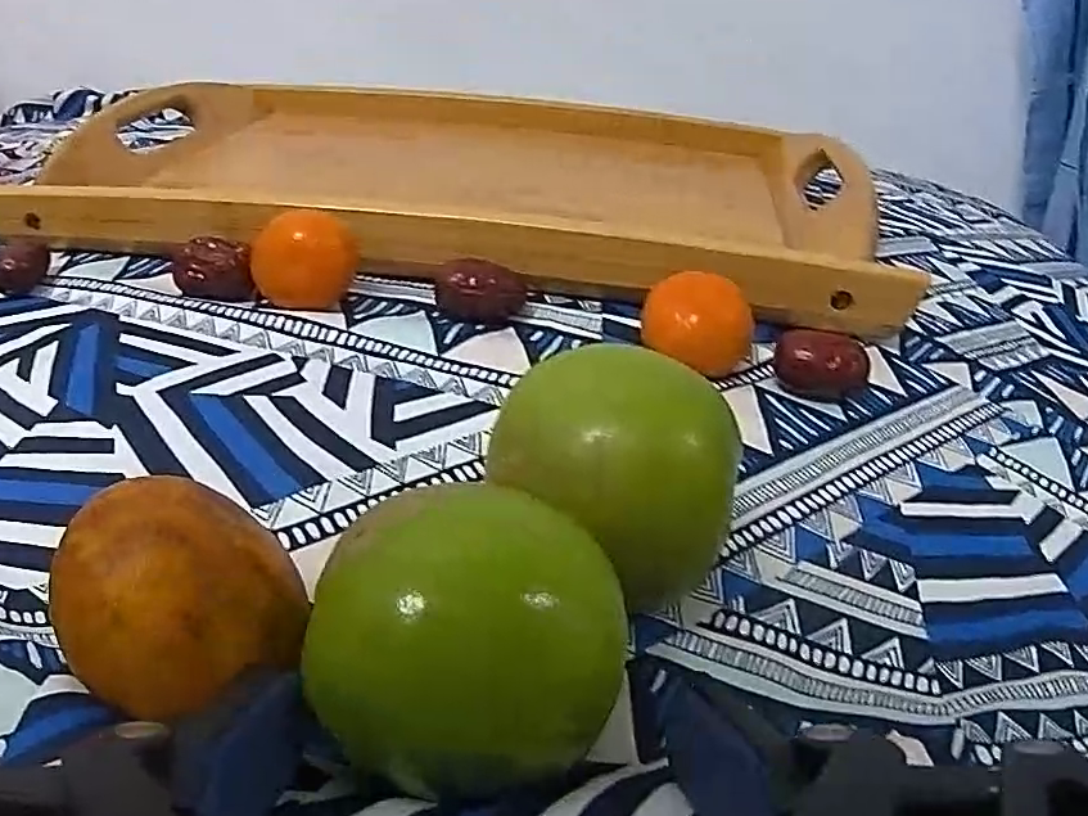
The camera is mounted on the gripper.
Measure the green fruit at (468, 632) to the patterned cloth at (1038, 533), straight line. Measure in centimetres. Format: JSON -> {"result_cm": 19.6}
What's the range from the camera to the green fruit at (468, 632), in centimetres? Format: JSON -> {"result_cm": 12.5}
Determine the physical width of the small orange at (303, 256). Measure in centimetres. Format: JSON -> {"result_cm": 3.7}
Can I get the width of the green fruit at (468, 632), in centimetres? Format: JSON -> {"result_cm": 4.6}
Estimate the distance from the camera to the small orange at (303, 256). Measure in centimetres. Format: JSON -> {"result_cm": 30.5}
